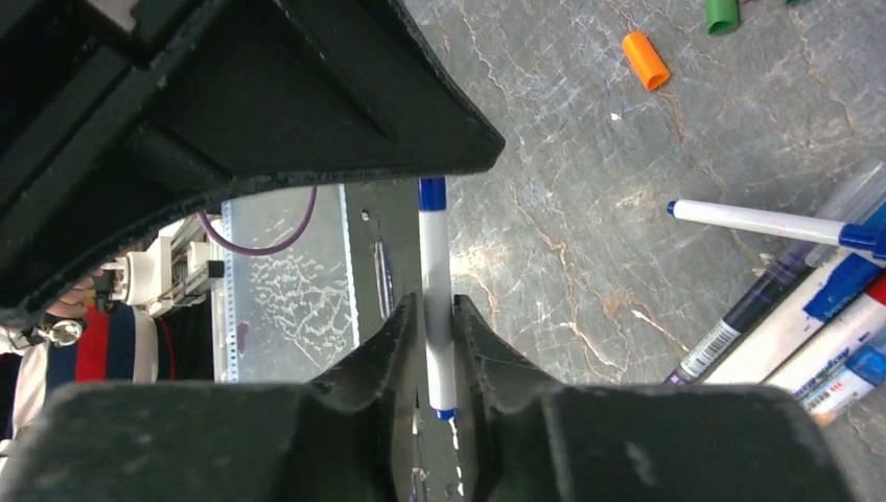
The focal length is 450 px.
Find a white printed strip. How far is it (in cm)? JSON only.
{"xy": [721, 335], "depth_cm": 20.3}
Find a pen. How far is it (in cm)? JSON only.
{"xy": [859, 323], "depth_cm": 16.9}
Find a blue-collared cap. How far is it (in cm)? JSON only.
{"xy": [432, 185], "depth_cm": 13.6}
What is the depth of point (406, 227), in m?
0.388
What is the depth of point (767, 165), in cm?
20.0
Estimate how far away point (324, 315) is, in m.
0.485
